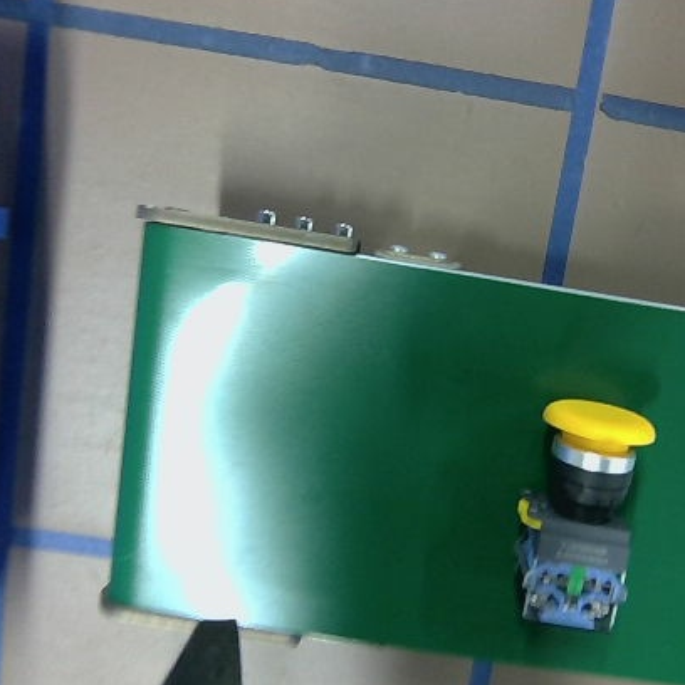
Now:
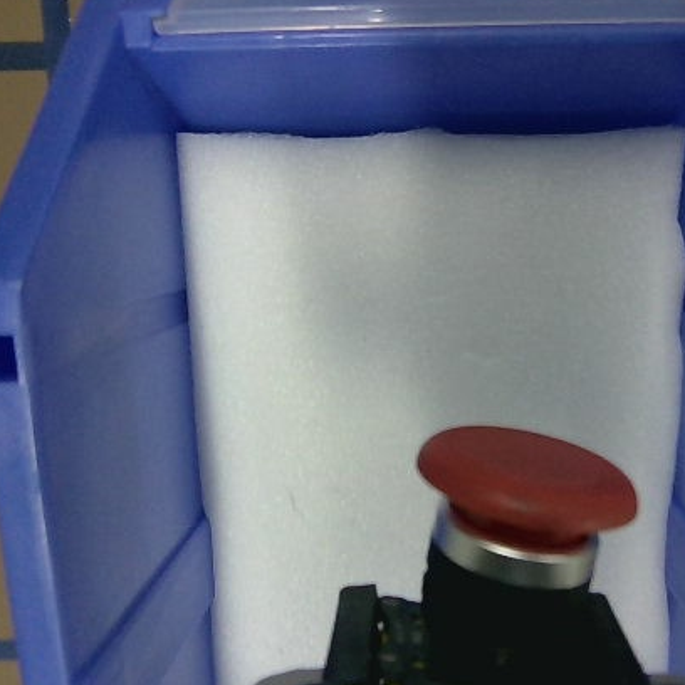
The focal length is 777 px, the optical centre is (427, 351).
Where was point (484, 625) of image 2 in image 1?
moved
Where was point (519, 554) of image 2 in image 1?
moved
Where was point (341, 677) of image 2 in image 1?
on the gripper
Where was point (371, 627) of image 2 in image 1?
on the gripper
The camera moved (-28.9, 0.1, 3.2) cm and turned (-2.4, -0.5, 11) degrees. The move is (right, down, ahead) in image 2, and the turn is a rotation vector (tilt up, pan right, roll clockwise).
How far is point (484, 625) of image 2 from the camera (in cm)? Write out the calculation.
Match in image 1: it moved, so can't triangulate
Depth ~ 13.3 cm
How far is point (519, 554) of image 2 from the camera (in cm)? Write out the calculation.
Match in image 1: it moved, so can't triangulate
Depth ~ 13.7 cm
